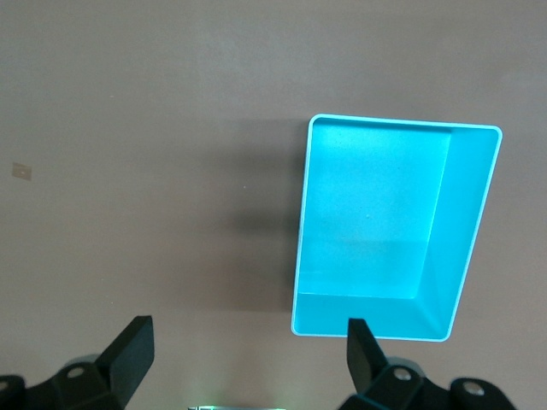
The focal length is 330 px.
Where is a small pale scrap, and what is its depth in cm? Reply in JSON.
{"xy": [21, 171], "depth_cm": 51.8}
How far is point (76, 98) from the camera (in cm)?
48.6
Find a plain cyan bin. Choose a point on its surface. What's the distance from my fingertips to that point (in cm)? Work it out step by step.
Where the fingertips would meet: at (253, 326), depth ≈ 16.4 cm
Plain cyan bin: at (396, 190), depth ≈ 52.9 cm
Ahead = object depth - fingertip depth = 52.9 - 16.4 = 36.5 cm
Right of the fingertips ≈ 20.4 cm
Down from the fingertips ≈ -8.6 cm
Straight-line distance = √(ahead² + right² + down²) = √(36.5² + 20.4² + (-8.6)²) = 42.7 cm
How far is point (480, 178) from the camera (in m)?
0.434
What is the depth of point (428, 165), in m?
0.517
